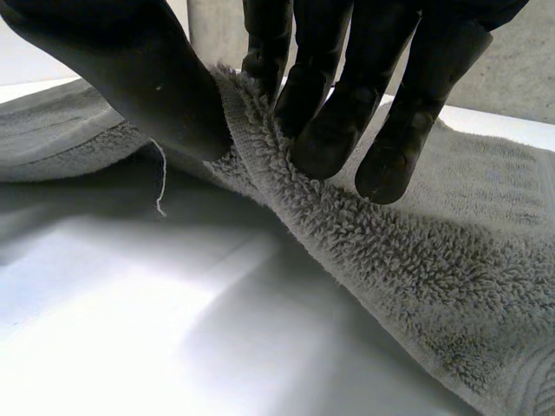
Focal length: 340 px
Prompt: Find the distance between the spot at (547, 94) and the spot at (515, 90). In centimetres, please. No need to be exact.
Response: 4 centimetres.

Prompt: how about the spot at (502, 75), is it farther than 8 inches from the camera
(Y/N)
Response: Y.

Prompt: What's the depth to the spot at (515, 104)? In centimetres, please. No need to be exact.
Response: 53 centimetres.

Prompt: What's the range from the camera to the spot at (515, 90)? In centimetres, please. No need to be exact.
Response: 53 centimetres.

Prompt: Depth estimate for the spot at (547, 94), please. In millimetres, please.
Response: 505 millimetres.

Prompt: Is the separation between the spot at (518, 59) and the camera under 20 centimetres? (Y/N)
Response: N.

